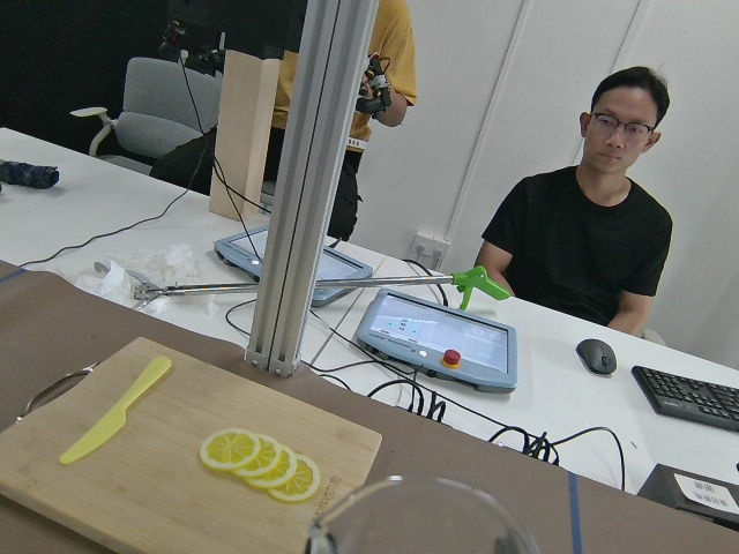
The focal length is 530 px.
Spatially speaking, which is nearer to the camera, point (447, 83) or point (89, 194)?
point (89, 194)

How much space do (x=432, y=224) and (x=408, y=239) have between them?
0.145 meters

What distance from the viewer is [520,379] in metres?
1.004

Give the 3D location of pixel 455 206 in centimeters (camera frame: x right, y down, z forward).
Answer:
(39.9, -32.6, 251.7)

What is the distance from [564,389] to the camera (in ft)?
3.305

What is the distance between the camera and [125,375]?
604 mm

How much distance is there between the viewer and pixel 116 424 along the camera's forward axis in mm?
538

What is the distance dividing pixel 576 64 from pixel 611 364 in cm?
153.8

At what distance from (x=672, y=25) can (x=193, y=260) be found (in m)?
2.027

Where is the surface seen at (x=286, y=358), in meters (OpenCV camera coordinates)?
(-0.105, 0.104, 0.669)

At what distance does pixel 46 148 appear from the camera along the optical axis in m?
1.469

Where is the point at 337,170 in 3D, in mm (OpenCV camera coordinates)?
(-35, -112, 571)

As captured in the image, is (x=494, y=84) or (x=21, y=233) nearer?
(x=21, y=233)

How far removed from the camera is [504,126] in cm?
232.8

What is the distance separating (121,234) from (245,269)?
0.295 meters

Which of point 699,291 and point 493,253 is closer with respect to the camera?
point 493,253

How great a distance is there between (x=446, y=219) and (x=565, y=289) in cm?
111.4

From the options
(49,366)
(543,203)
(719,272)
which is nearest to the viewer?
(49,366)

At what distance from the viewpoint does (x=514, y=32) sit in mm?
2170

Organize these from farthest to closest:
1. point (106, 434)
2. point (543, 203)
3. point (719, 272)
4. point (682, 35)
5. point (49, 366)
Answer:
point (719, 272) > point (682, 35) > point (543, 203) > point (49, 366) > point (106, 434)

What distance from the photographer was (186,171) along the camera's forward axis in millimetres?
1503

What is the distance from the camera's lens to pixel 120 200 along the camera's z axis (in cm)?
129.1

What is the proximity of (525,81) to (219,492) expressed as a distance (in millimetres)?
2162
